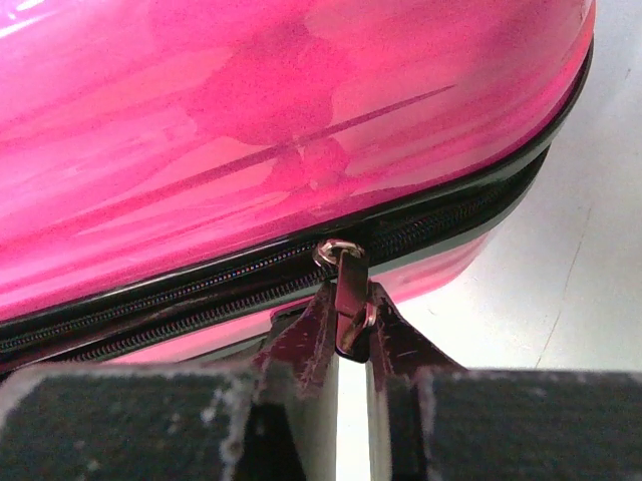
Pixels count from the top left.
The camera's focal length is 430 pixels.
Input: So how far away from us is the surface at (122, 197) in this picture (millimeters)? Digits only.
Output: 126
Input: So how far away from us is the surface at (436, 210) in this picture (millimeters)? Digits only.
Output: 144
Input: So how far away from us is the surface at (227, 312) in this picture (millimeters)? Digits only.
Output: 153
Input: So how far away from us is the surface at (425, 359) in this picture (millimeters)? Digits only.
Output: 82
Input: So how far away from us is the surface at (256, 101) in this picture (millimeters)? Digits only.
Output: 113
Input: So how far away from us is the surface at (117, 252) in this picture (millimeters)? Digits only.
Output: 140
